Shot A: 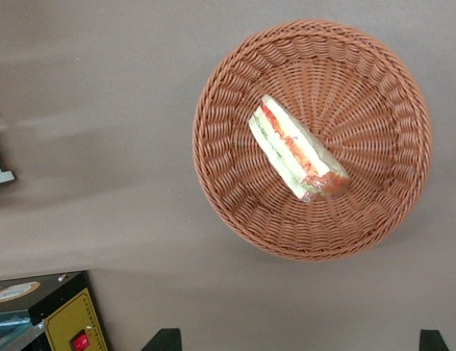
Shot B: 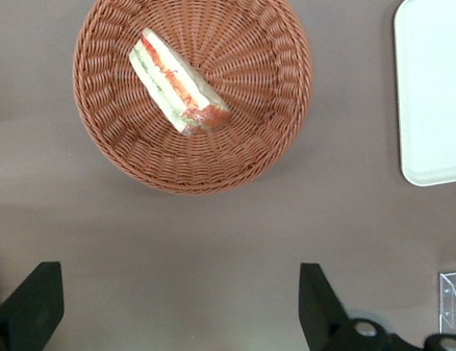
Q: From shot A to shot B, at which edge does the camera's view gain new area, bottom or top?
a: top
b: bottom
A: b
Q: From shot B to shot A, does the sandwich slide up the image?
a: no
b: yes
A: a
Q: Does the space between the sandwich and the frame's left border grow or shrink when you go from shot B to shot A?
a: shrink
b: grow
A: b
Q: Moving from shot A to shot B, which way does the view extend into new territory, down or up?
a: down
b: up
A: a
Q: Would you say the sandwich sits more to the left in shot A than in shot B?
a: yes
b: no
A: b
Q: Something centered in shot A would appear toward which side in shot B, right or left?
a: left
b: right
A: a
